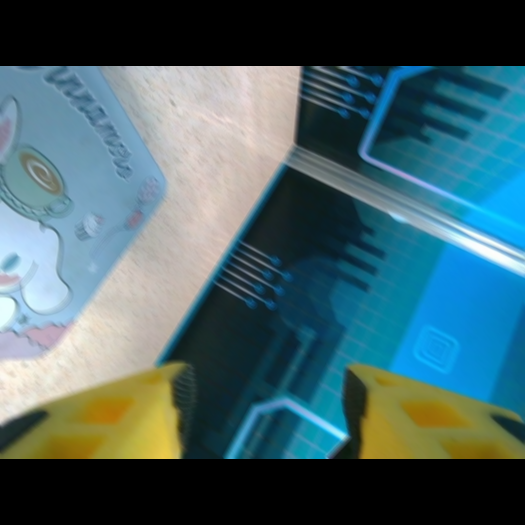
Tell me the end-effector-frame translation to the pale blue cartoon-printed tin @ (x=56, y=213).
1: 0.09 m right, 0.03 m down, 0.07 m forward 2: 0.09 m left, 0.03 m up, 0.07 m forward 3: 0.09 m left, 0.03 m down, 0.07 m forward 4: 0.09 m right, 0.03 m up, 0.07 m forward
2
